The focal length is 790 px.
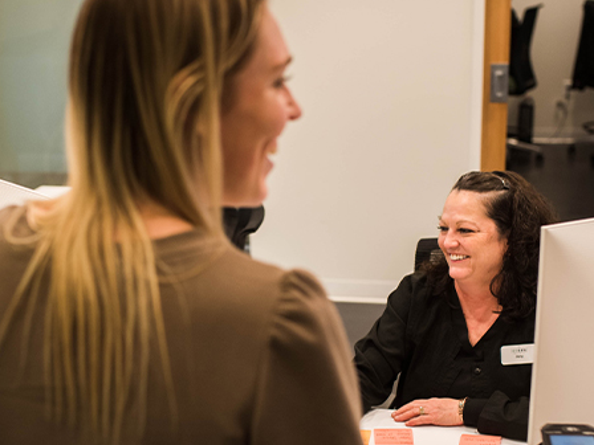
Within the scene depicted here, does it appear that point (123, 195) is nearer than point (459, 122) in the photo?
Yes

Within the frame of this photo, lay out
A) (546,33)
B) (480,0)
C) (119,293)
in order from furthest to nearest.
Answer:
1. (546,33)
2. (480,0)
3. (119,293)

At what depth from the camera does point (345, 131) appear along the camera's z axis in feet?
13.4

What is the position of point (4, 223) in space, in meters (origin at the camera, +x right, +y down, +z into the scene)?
(-0.26, 0.00, 0.72)

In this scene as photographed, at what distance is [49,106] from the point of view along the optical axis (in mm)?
3023

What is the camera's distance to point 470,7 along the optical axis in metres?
3.79

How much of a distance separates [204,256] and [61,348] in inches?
5.5

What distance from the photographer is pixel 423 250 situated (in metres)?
2.21

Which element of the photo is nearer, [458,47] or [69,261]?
[69,261]

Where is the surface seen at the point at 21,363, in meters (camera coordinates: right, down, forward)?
(-0.23, 0.12, 0.66)

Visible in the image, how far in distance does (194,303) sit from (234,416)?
0.32 feet

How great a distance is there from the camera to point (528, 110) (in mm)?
6975

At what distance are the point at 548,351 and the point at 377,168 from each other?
2.88 metres

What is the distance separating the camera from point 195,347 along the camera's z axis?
2.05 feet

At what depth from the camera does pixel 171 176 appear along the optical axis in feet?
2.11

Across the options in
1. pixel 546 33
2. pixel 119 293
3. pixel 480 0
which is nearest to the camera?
pixel 119 293

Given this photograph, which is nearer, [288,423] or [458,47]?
[288,423]

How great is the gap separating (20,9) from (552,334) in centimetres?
239

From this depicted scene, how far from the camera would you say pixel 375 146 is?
407 centimetres

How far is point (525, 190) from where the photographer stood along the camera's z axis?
203cm

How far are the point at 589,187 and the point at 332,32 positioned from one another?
3.02 metres

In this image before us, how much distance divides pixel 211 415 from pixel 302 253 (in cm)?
369

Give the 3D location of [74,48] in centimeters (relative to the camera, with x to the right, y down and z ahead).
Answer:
(-19, -15, 68)
